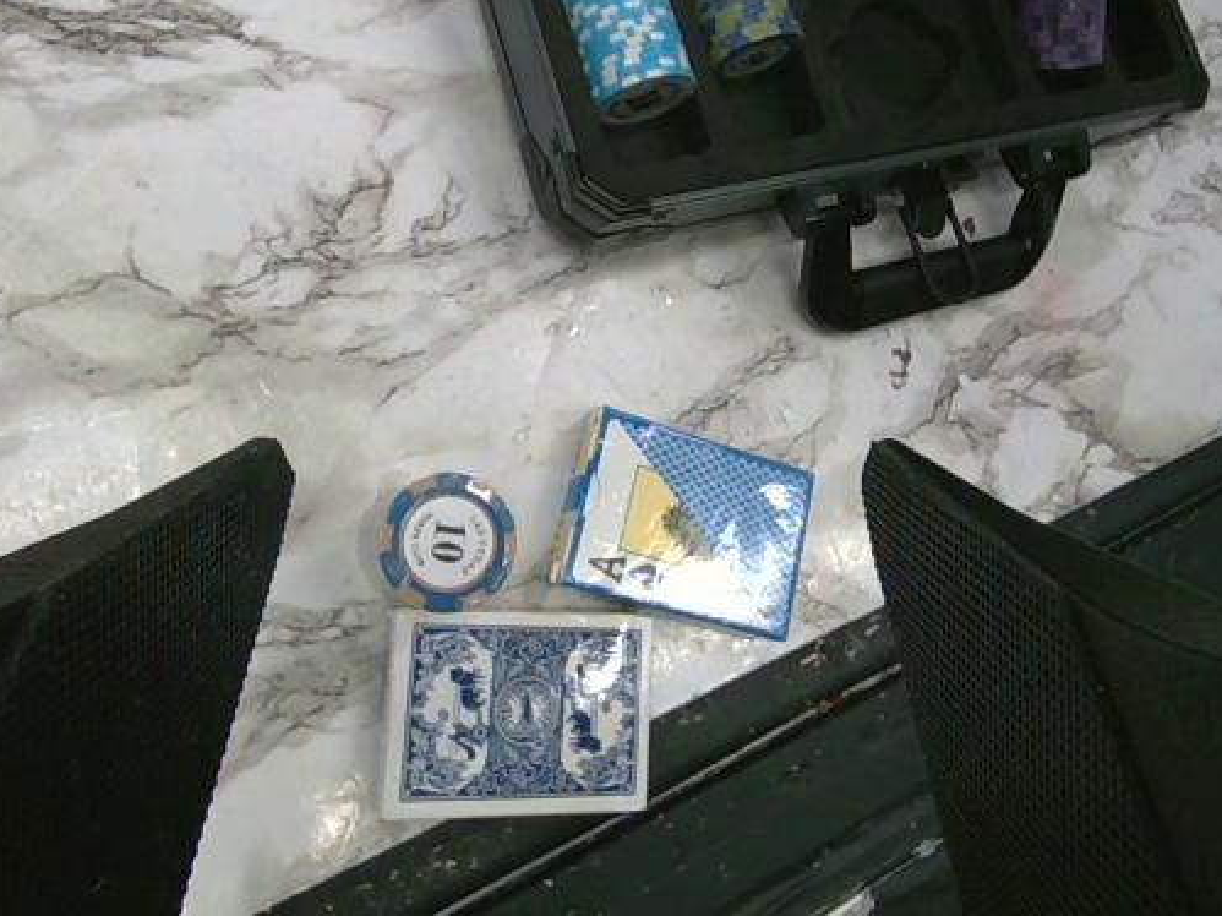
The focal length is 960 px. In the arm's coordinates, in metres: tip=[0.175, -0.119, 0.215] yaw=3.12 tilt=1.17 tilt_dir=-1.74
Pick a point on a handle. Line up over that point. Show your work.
Handle: pixel (846, 302)
Going straight down, the gripper lands at: (433, 527)
Offset right in the picture: about 0.171 m
Offset up in the picture: about 0.099 m
Picture right, in the arm's axes = (cos(yaw), sin(yaw)) = (cos(3.12), sin(3.12)) = (-1.000, 0.022)
Picture up, in the arm's axes = (-sin(yaw), cos(yaw)) = (-0.022, -1.000)
Move = offset right * picture right + offset up * picture up = 0.171 * (-1.000, 0.022) + 0.099 * (-0.022, -1.000) = (-0.173, -0.095) m
Goal = tip + move = (0.175, -0.119) + (-0.173, -0.095) = (0.002, -0.214) m
Length of the move = sqrt((-0.173)^2 + (-0.095)^2) = 0.197 m
Lined up already (within 0.02 m)? 0.197 >= 0.02, so no
